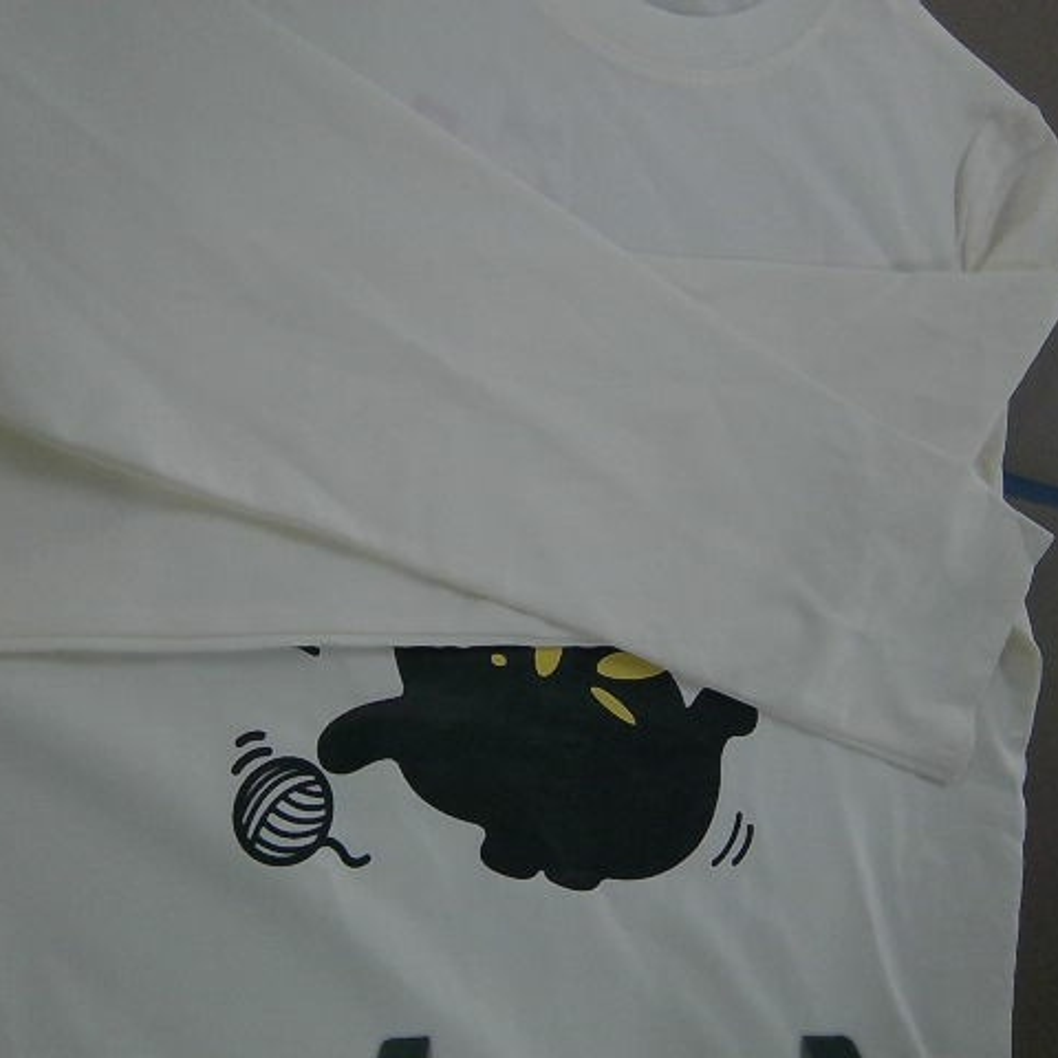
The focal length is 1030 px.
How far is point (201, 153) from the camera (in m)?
0.306
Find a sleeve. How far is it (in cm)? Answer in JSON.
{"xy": [208, 265], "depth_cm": 30.5}
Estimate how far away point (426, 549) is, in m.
0.331
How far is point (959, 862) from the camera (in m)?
0.433
